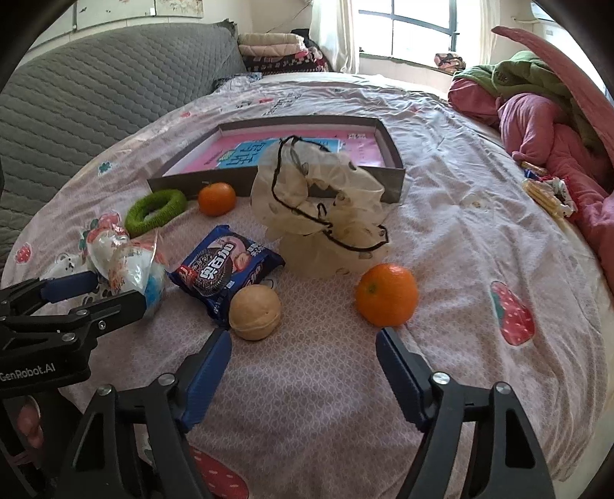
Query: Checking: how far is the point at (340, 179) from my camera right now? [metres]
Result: It's about 0.157 metres away.
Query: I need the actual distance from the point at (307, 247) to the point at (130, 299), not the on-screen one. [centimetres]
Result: The distance is about 11.7 centimetres.
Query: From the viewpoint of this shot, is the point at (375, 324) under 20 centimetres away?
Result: yes
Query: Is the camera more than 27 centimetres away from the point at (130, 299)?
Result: no
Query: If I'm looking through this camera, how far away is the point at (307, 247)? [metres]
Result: Approximately 0.152 metres.
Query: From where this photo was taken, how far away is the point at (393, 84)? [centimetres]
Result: 95.0 centimetres from the camera.
